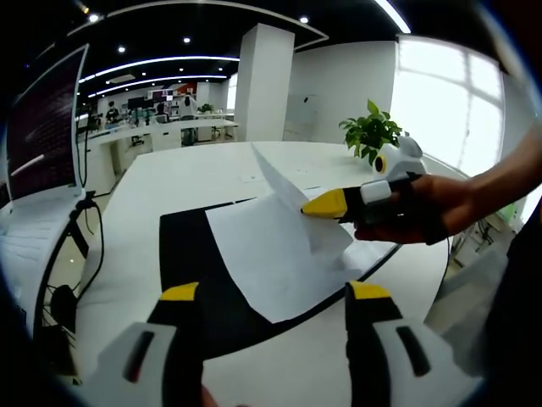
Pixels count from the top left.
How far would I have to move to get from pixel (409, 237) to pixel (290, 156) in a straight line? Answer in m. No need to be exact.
About 0.77 m
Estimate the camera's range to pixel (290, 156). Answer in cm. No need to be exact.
About 88 cm
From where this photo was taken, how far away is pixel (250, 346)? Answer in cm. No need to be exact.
About 16 cm
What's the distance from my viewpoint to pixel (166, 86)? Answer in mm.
About 5071 mm
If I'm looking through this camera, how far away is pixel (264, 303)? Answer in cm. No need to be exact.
About 21 cm
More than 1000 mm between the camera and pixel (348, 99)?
Yes
